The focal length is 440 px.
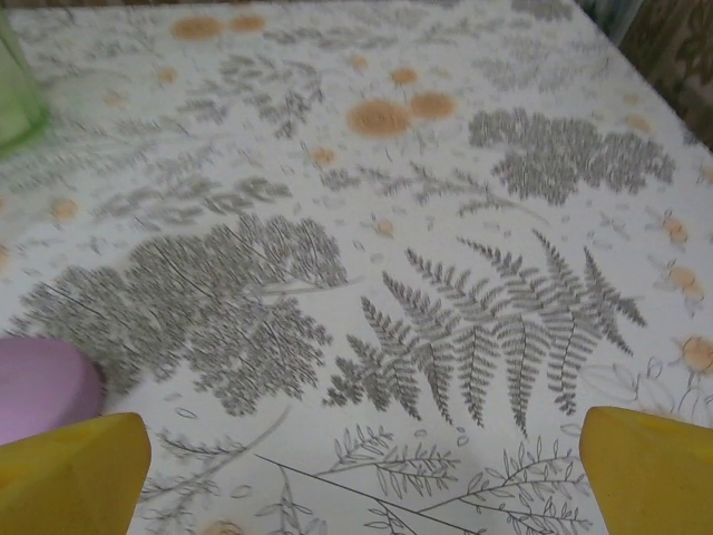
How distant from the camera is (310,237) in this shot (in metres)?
0.23

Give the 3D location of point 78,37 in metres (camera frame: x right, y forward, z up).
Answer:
(-0.219, 0.334, 0.179)

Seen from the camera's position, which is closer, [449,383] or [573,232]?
[449,383]

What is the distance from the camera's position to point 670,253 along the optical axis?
0.23 meters

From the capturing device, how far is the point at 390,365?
191 millimetres

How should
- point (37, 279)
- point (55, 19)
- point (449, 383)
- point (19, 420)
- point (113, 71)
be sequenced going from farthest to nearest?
point (55, 19), point (113, 71), point (37, 279), point (449, 383), point (19, 420)

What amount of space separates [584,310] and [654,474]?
0.15 metres

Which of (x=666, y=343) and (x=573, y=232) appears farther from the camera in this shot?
(x=573, y=232)

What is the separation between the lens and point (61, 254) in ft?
0.71

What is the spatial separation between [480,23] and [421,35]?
58mm

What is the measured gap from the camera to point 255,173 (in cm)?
25.7

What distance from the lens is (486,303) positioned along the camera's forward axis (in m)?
0.21

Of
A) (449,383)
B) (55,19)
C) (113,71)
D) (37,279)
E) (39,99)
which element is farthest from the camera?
(55,19)

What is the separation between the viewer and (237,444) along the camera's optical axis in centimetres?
17.0

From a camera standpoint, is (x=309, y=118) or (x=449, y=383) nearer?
(x=449, y=383)

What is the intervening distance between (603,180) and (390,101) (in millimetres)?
147

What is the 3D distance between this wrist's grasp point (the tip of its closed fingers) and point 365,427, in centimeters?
8.8

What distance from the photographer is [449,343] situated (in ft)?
0.65

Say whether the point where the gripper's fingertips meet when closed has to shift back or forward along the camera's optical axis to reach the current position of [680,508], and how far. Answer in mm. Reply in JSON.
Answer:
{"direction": "back", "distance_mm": 26}

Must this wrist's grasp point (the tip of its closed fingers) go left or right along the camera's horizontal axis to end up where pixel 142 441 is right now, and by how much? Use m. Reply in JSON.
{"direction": "left", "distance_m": 0.048}

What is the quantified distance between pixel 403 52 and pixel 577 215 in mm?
189

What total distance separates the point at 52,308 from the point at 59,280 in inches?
0.61

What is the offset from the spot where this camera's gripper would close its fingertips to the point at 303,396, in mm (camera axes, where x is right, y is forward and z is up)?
(-25, 89, -18)

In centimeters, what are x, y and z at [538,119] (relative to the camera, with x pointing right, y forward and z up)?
(12.3, 29.8, 10.1)

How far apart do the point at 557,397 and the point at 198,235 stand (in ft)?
0.62

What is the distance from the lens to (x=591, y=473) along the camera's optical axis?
0.09 metres

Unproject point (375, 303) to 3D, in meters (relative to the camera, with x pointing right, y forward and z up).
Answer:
(0.008, 0.209, -0.017)
